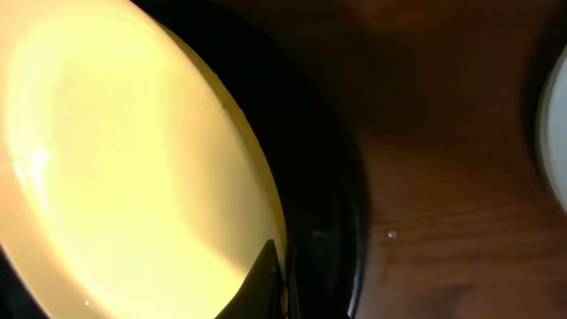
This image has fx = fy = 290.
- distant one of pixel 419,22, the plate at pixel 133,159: pixel 419,22
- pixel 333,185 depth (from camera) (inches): 8.0
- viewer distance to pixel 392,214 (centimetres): 19.7
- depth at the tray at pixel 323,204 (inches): 8.0
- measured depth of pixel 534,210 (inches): 7.1
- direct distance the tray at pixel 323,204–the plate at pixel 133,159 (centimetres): 12.6
